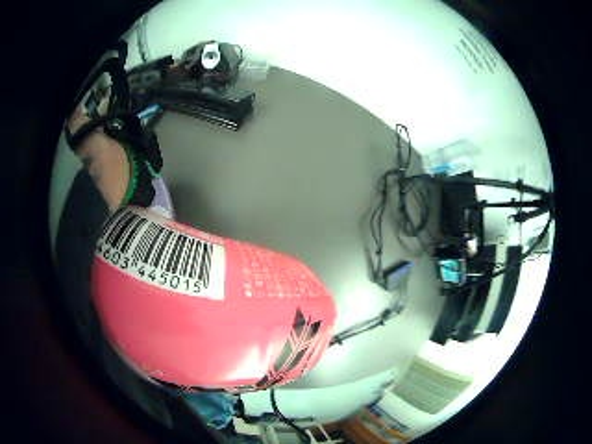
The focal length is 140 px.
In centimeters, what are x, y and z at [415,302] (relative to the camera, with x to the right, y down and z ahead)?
(35.6, 27.6, 30.1)

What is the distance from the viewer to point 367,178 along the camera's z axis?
10.70 inches

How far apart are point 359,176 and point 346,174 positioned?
0.033 meters

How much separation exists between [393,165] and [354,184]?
14.8cm

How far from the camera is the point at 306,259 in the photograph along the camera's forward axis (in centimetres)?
22.7

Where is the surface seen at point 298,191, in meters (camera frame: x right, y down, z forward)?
(-0.003, -0.037, 0.229)

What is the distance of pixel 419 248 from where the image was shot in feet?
1.032

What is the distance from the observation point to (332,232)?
9.53 inches

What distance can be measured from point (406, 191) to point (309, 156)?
11.06 inches

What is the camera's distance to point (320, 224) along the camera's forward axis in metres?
0.239

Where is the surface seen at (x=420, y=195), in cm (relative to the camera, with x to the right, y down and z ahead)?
(36.7, -5.7, 33.8)

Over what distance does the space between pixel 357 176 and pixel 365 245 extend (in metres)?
0.138

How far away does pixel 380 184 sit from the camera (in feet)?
0.926

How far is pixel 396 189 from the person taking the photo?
11.67 inches

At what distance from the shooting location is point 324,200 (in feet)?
0.785

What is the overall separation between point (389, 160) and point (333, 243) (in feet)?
0.838

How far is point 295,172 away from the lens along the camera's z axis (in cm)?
22.7

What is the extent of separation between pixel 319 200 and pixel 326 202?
0.047 feet
